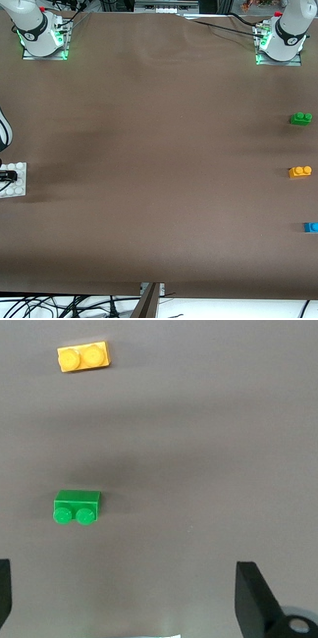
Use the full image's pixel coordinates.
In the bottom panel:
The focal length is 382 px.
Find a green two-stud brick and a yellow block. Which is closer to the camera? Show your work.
Green two-stud brick: at (78, 506), depth ≈ 53.7 cm
Yellow block: at (83, 357), depth ≈ 48.5 cm
Comparison: 48.5 < 53.7
Answer: yellow block
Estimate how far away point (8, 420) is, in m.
0.543
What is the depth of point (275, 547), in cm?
61.3
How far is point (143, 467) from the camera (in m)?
0.569
